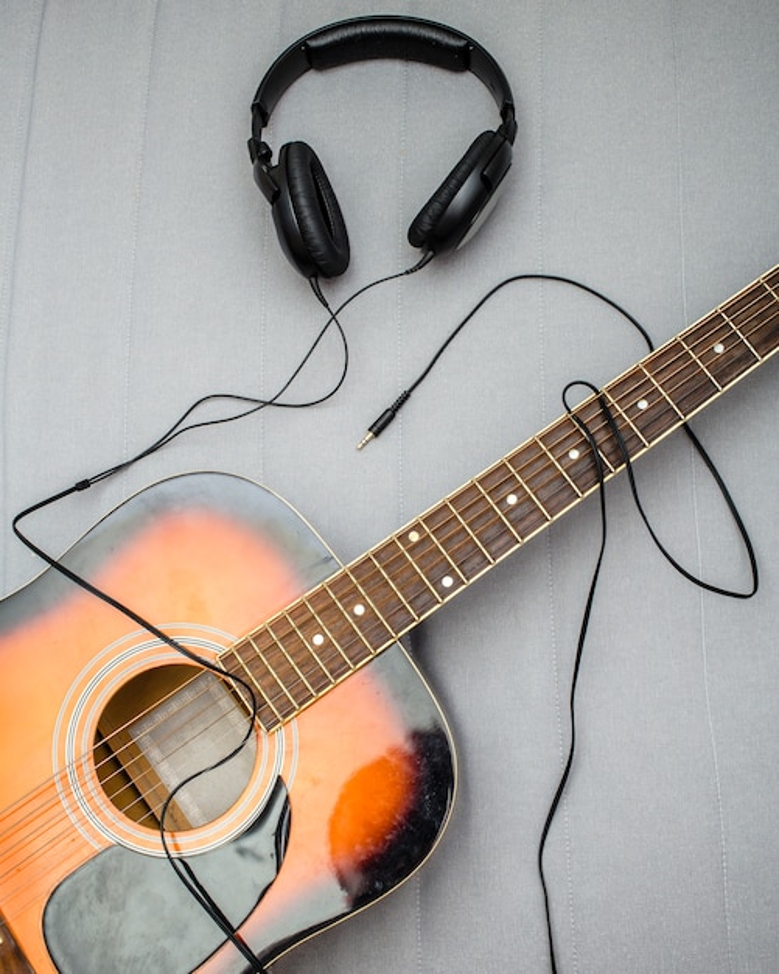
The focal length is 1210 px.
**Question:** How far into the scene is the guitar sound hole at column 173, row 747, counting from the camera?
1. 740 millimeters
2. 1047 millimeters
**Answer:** 1

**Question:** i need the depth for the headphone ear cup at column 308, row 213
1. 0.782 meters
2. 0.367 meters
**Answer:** 1

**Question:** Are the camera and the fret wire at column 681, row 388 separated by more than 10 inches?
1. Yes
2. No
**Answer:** 1

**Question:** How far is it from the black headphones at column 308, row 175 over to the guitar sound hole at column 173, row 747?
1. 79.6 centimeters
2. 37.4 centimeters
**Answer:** 2

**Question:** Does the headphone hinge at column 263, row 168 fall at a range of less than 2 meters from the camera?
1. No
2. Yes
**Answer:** 2

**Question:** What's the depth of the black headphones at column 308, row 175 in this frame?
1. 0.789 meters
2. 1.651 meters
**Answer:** 1

